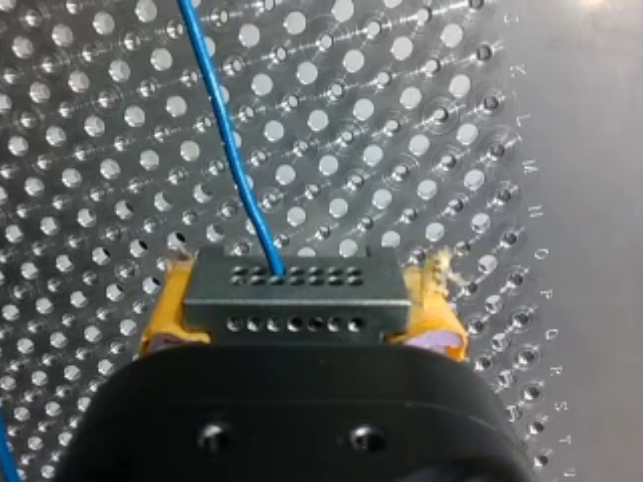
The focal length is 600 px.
1. Point (314,434) is less than 10 centimetres from camera, true? True or false?
True.
2. what is distance of point (292,280) to the camera
Give it in cm.
11.8
3. Which one's nearer, point (525,35) or point (439,340)?
point (439,340)
